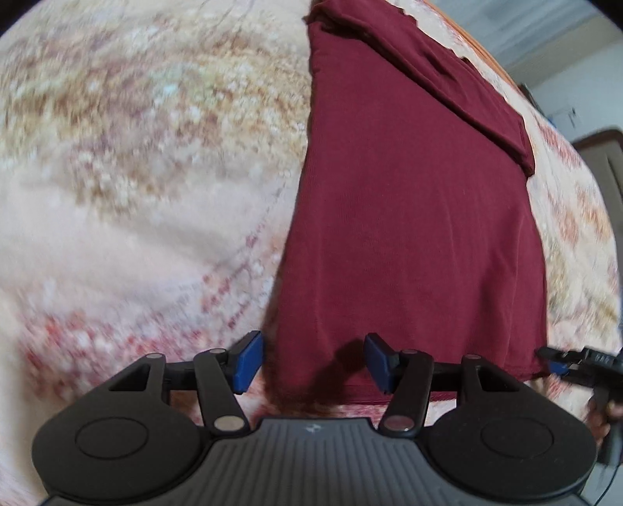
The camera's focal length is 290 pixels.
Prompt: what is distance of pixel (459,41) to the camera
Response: 373 mm

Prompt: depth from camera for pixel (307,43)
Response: 207 mm

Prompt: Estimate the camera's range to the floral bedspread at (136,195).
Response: 124 mm

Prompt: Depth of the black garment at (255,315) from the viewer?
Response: I can't see the black garment here.

